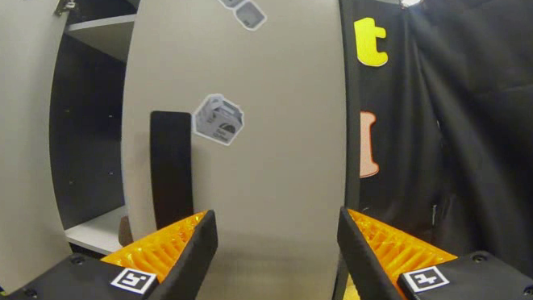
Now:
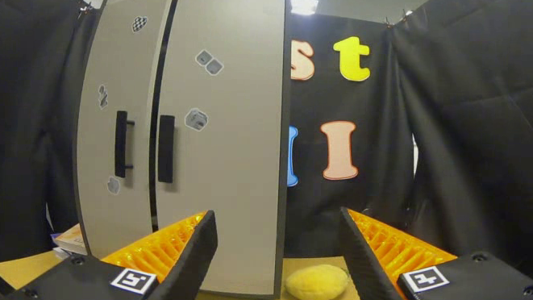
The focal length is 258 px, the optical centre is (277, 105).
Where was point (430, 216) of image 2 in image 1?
[460, 216]
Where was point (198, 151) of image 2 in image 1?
[223, 173]
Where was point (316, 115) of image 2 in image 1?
hidden
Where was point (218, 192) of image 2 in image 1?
[258, 235]
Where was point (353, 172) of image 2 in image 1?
[374, 168]
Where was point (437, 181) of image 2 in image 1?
[471, 177]
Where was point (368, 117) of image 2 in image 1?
[388, 107]
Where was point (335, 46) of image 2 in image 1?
[353, 26]
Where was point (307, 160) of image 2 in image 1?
hidden
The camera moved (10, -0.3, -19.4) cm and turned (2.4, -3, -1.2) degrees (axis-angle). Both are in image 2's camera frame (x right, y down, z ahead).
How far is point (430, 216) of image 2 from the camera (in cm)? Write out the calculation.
In image 1: (460, 216)
Lens distortion: too large to triangulate
Depth by eye ~ 87.8 cm
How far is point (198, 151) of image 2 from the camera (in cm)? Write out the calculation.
In image 1: (223, 173)
Lens distortion: too large to triangulate
Depth by eye ~ 45.8 cm
